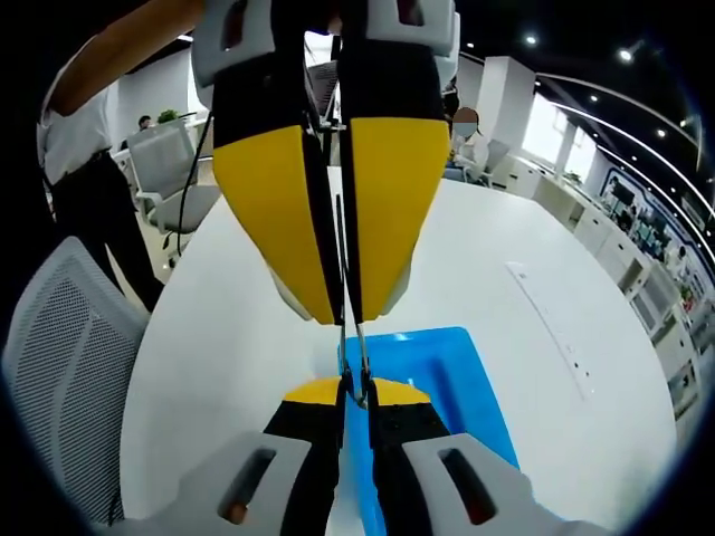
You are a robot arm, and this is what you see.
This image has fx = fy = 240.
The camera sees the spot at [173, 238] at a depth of 127.7 cm.
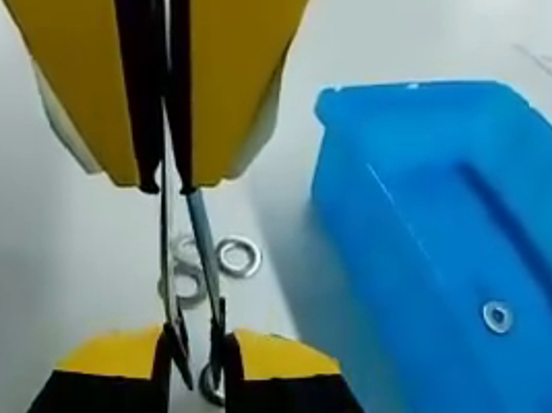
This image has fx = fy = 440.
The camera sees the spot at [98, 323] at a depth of 14.4 cm.
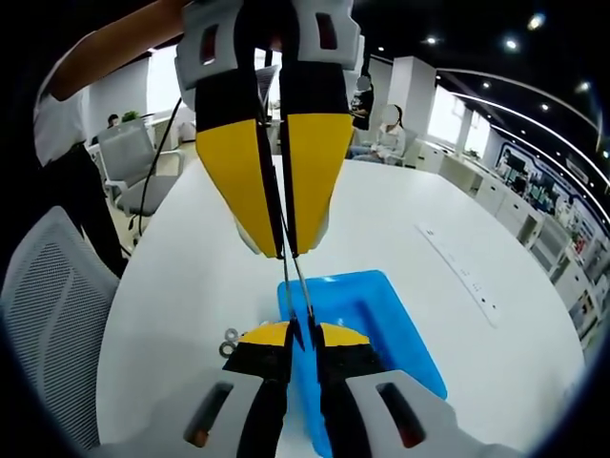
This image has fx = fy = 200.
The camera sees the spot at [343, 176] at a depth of 59.9 cm.
